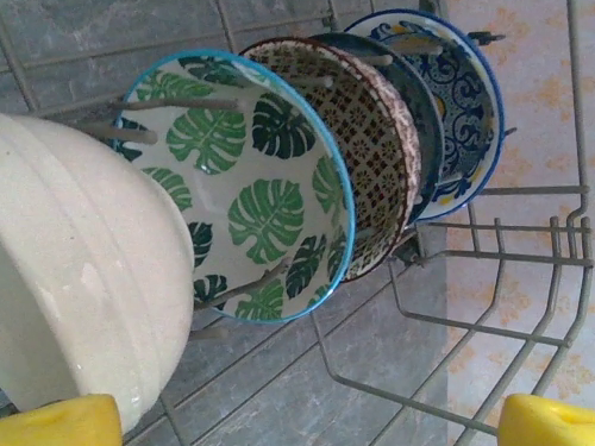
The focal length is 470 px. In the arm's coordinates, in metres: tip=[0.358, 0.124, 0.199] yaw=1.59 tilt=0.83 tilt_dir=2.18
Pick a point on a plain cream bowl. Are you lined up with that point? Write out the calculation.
Plain cream bowl: pixel (60, 276)
Spot straight below the gripper: (173, 355)
Gap right in the picture ≈ -0.033 m
Gap up in the picture ≈ 0.027 m
Picture right, in the arm's axes = (cos(yaw), sin(yaw)) = (cos(1.59), sin(1.59)) = (-0.019, 1.000)
Picture up, in the arm's axes = (-sin(yaw), cos(yaw)) = (-1.000, -0.019)
Move = gap right · picture right + gap up · picture up = -0.033 · (-0.019, 1.000) + 0.027 · (-1.000, -0.019) = (-0.026, -0.034) m
New position = tip + move = (0.358, 0.124) + (-0.026, -0.034) = (0.332, 0.090) m
Distance to move = √((-0.026)² + (-0.034)²) = 0.043 m
Lined up (within 0.02 m)? 0.043 ≥ 0.02, so no
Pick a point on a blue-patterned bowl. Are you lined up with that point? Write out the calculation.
Blue-patterned bowl: pixel (459, 76)
Spot straight below the gripper: (173, 355)
Gap right in the picture ≈ 0.193 m
Gap up in the picture ≈ 0.128 m
Picture right, in the arm's axes = (cos(yaw), sin(yaw)) = (cos(1.59), sin(1.59)) = (-0.019, 1.000)
Picture up, in the arm's axes = (-sin(yaw), cos(yaw)) = (-1.000, -0.019)
Move = gap right · picture right + gap up · picture up = 0.193 · (-0.019, 1.000) + 0.128 · (-1.000, -0.019) = (-0.132, 0.191) m
New position = tip + move = (0.358, 0.124) + (-0.132, 0.191) = (0.226, 0.315) m
Distance to move = √((-0.132)² + 0.191²) = 0.232 m
Lined up (within 0.02 m)? 0.232 ≥ 0.02, so no
